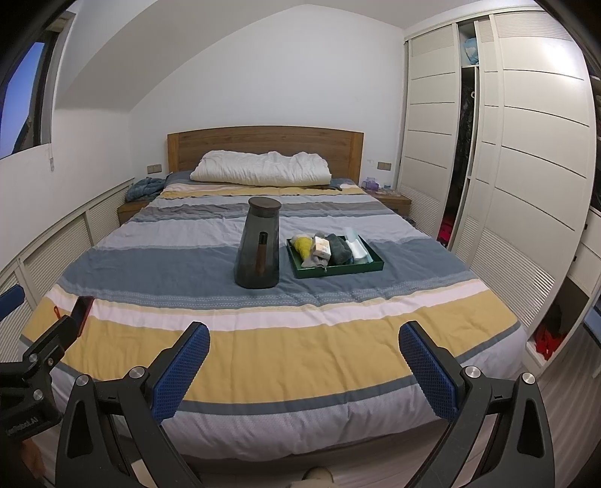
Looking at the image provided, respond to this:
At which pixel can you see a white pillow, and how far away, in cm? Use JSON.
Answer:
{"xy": [261, 169], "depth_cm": 173.0}

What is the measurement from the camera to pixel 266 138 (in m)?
2.00

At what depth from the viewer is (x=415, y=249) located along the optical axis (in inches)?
39.67

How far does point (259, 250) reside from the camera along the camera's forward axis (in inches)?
26.12

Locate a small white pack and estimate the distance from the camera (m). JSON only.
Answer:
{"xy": [323, 246], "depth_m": 0.821}

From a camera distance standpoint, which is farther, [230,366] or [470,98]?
[470,98]

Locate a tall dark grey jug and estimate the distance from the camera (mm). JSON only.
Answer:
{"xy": [259, 244], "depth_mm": 657}

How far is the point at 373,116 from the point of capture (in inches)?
82.66

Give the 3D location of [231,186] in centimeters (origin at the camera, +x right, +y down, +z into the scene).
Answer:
(-60.3, -56.2, 176.2)

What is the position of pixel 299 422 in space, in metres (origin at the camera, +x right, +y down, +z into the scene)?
(-0.016, 0.323, 0.389)

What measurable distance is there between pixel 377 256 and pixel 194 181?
5.169ft

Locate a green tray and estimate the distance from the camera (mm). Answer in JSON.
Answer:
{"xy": [340, 271], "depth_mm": 794}

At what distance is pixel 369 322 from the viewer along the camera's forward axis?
61.2cm

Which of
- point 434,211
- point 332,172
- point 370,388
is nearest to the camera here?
point 370,388

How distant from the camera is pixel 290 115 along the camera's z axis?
77.53 inches

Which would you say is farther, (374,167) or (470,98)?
(374,167)

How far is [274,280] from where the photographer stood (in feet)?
2.39

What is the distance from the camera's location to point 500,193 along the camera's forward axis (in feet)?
4.17

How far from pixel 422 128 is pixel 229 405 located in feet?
8.37

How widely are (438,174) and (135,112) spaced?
2.99 metres

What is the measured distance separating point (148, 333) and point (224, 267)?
36.3cm
